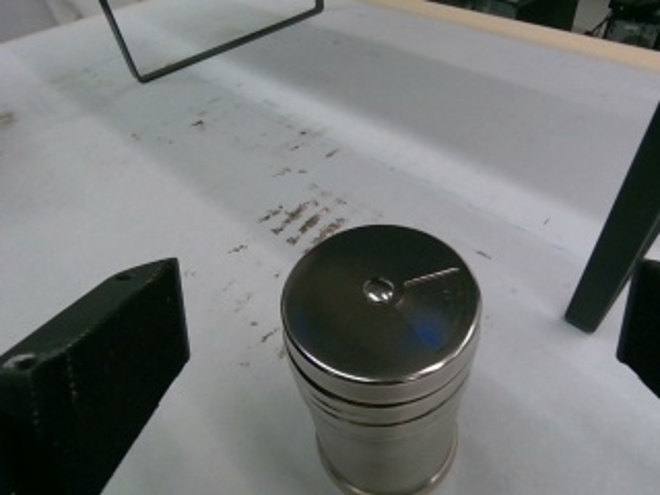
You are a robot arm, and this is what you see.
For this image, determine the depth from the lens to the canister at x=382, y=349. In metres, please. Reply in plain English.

Looking through the camera, the canister at x=382, y=349 is about 0.079 meters away.

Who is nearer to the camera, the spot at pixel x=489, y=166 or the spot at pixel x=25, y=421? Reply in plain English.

Of the two, the spot at pixel x=489, y=166 and the spot at pixel x=25, y=421, the one nearest the camera is the spot at pixel x=25, y=421.

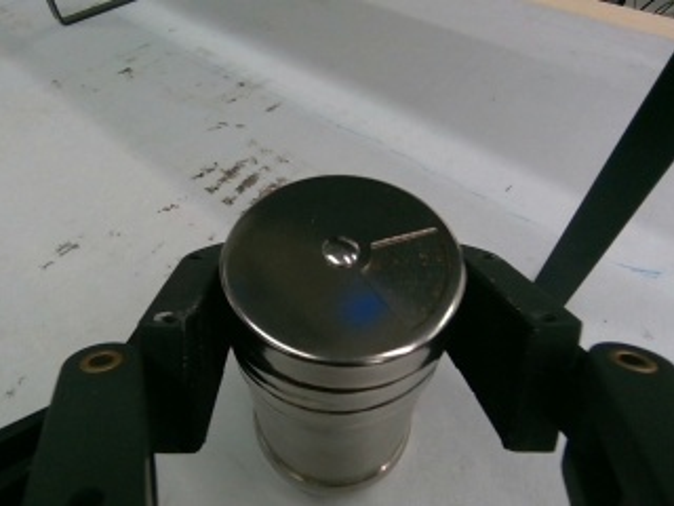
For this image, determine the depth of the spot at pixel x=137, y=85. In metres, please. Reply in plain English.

Looking through the camera, the spot at pixel x=137, y=85 is about 0.259 meters away.

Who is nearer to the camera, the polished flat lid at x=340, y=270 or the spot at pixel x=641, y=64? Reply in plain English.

Of the two, the polished flat lid at x=340, y=270 and the spot at pixel x=641, y=64, the one nearest the camera is the polished flat lid at x=340, y=270.

